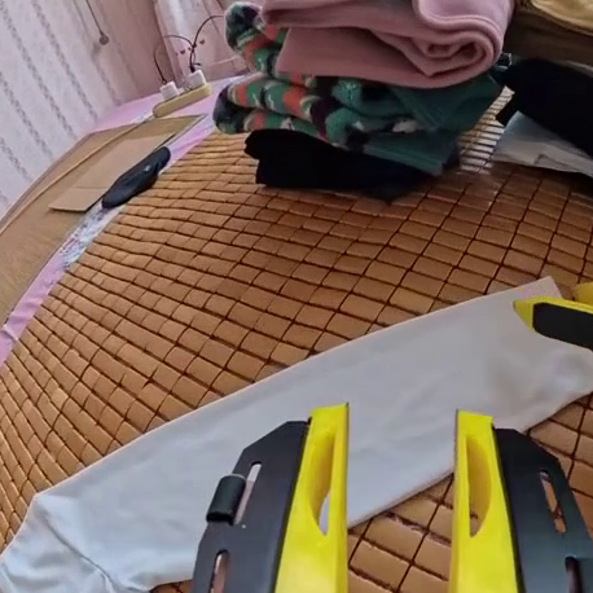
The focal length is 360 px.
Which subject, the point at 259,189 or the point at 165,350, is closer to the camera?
the point at 165,350

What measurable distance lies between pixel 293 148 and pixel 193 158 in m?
0.43

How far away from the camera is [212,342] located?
45.9cm

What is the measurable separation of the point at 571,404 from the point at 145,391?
1.608ft

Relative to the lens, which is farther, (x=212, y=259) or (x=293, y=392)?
(x=212, y=259)

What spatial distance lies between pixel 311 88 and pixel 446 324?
0.34 m

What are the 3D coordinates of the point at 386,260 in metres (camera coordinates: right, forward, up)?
(0.108, 0.447, 0.046)

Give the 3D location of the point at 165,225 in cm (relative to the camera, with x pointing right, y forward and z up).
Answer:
(-25.4, 70.7, 14.2)

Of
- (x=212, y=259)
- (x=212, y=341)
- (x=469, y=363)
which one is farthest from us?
(x=212, y=259)

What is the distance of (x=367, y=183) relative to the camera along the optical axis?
0.53 metres

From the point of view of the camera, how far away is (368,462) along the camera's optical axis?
293mm

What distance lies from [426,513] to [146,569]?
29.7 centimetres

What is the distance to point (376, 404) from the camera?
327mm

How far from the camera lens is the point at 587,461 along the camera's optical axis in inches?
8.68

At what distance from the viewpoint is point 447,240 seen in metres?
0.44

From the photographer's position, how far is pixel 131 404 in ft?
1.48

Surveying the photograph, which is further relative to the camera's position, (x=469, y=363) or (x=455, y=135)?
(x=455, y=135)

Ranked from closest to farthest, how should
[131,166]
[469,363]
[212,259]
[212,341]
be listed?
[469,363]
[212,341]
[212,259]
[131,166]

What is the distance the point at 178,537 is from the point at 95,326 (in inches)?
15.79

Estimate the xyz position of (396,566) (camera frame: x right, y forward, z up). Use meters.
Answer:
(0.071, 0.227, -0.212)

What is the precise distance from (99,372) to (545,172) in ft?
2.42

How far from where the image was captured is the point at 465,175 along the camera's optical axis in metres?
0.52

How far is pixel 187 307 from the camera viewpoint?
52.1 cm
